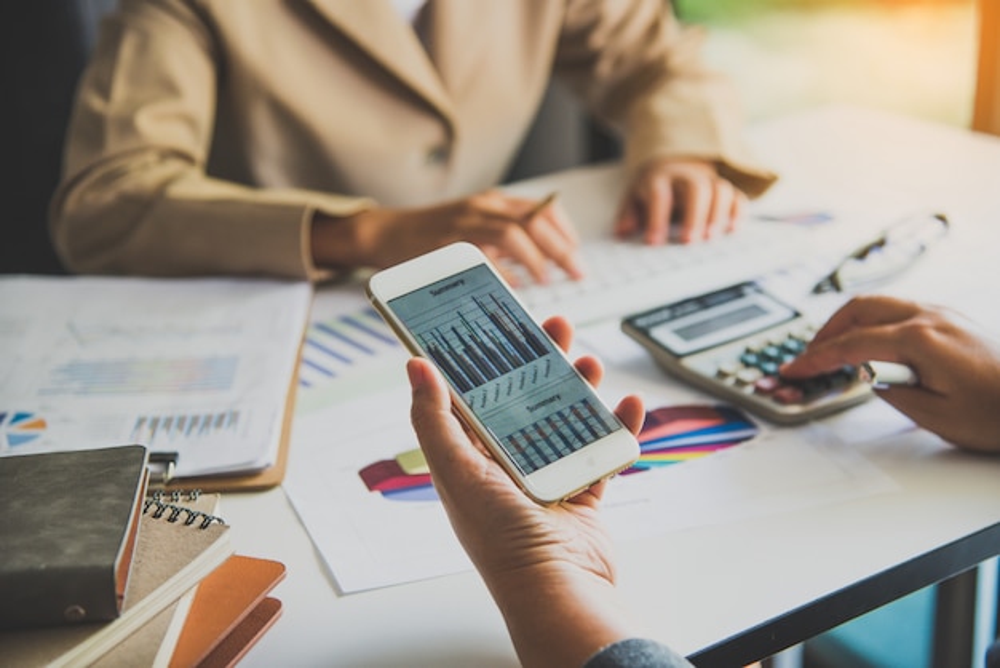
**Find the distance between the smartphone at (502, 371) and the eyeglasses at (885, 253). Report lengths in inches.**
12.4 inches

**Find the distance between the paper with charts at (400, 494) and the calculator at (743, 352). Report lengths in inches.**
7.8 inches

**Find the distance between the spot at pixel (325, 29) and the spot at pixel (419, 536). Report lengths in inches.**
18.5 inches

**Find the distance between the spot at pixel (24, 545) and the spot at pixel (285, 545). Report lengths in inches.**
5.3 inches

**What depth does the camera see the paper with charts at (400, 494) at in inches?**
30.6 inches

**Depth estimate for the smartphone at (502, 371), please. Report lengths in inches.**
29.5 inches

